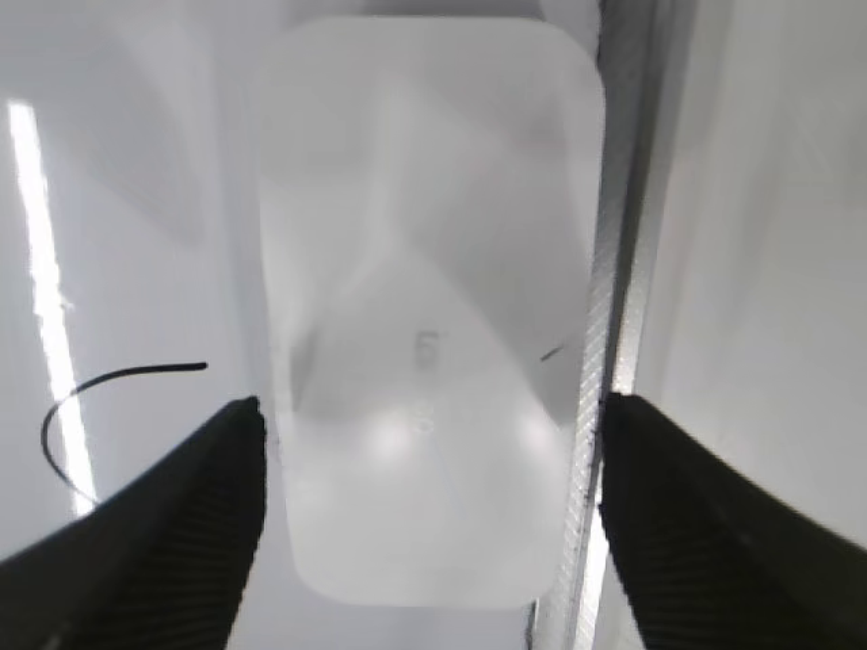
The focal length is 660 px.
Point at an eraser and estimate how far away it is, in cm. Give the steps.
Pixel: (427, 313)
Endpoints: (268, 305), (587, 305)
Span in the image = 587 - 268 = 319 px
Physical span ≈ 6.3 cm
Depth = focal length × physical span / span in the image = 660 × 6.3 / 319 = 13.0 cm
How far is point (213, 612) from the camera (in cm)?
9.3
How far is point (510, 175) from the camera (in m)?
0.120
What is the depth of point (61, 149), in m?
0.150
